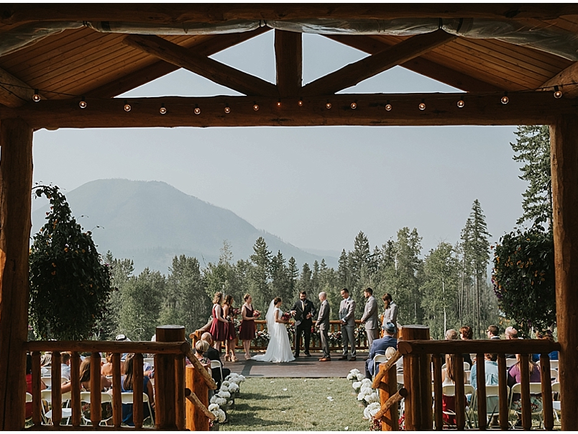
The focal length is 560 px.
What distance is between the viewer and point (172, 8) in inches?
117

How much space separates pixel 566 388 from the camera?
15.0ft

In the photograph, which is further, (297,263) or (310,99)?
(297,263)

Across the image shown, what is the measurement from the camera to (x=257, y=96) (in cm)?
485

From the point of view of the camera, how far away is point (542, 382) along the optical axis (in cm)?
449

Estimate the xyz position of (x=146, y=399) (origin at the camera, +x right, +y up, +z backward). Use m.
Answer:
(-1.32, -1.69, -5.21)

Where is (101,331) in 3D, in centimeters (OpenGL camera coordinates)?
(-355, -216, -1063)

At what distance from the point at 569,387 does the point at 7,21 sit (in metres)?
4.72

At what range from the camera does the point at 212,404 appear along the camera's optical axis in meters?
6.49

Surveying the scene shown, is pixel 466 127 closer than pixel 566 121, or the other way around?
pixel 566 121

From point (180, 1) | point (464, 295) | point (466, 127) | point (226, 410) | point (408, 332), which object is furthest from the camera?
point (466, 127)

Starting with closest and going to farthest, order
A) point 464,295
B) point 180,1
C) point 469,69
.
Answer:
1. point 180,1
2. point 469,69
3. point 464,295

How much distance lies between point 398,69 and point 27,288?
38.3 feet

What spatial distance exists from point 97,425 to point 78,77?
308 cm

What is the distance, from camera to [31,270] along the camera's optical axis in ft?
16.7

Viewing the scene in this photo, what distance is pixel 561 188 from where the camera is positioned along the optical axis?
4.77 m

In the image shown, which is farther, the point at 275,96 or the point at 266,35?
the point at 266,35

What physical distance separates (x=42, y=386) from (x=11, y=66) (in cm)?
328

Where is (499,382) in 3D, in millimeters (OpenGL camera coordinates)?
(1645, -1294, -4416)

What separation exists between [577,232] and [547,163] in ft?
21.3

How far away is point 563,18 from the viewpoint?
3.96 metres

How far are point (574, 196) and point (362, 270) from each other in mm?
7117

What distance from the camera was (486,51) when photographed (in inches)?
199
